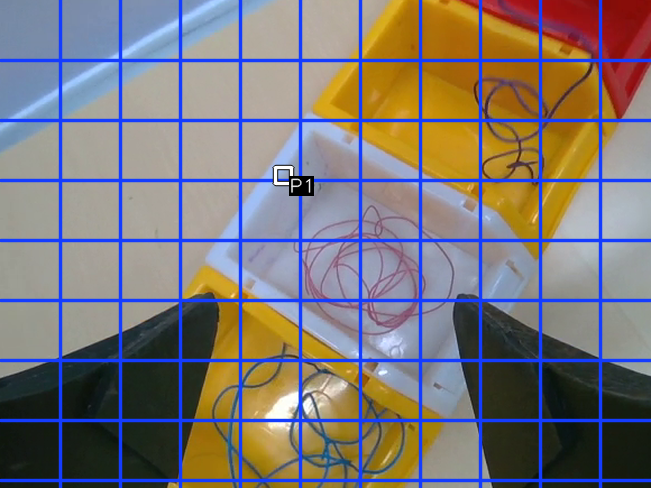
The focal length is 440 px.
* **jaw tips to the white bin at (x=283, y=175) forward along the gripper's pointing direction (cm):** 13.9
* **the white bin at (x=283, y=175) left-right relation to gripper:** left
